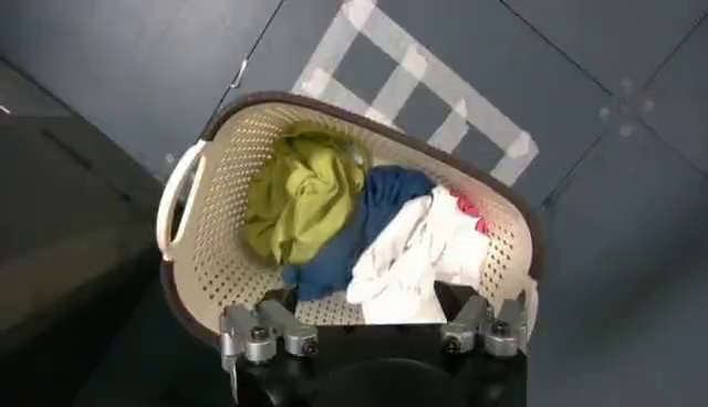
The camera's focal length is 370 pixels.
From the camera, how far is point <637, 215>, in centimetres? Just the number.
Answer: 62
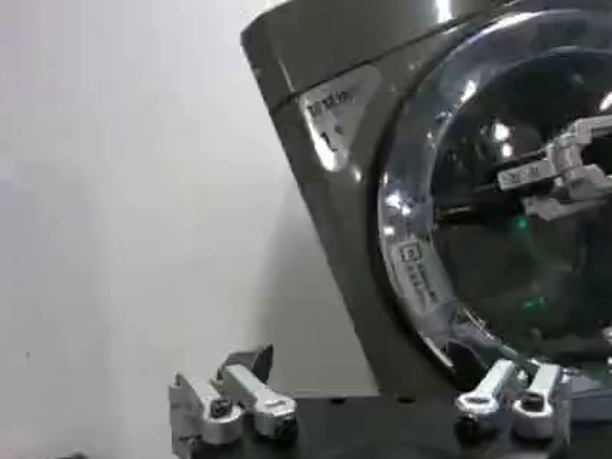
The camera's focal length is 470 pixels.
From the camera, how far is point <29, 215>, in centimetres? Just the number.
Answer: 146
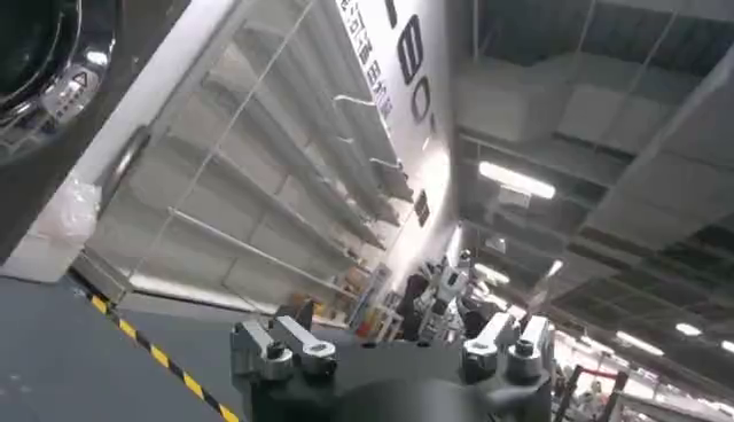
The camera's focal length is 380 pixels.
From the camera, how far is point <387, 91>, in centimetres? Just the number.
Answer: 356
